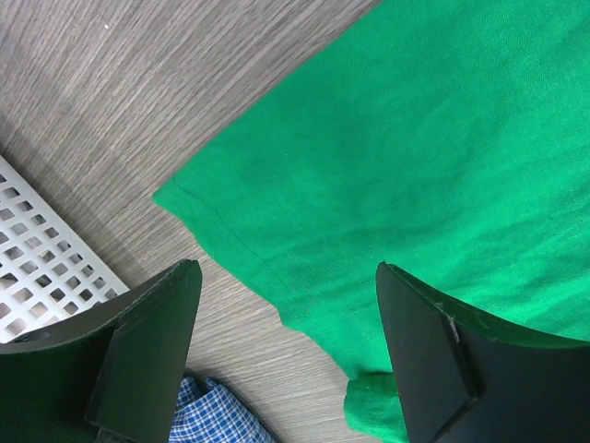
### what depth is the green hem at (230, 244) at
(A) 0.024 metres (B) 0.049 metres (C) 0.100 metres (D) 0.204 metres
(D) 0.204 metres

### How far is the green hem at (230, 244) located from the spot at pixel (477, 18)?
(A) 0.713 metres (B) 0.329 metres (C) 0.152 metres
(C) 0.152 metres

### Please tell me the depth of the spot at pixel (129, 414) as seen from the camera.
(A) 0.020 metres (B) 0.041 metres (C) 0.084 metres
(C) 0.084 metres

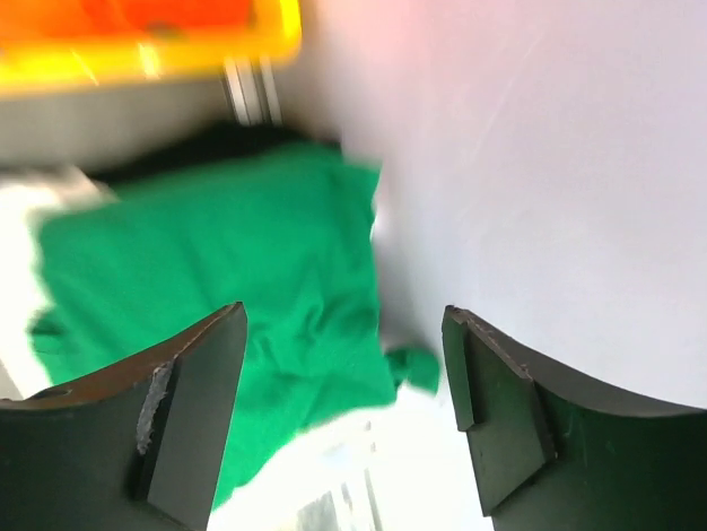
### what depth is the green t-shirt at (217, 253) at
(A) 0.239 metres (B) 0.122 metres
(A) 0.239 metres

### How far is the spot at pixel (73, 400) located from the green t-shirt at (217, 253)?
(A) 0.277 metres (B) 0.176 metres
(B) 0.176 metres

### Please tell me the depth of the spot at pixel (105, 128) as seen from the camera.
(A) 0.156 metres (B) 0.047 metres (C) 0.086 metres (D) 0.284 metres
(D) 0.284 metres

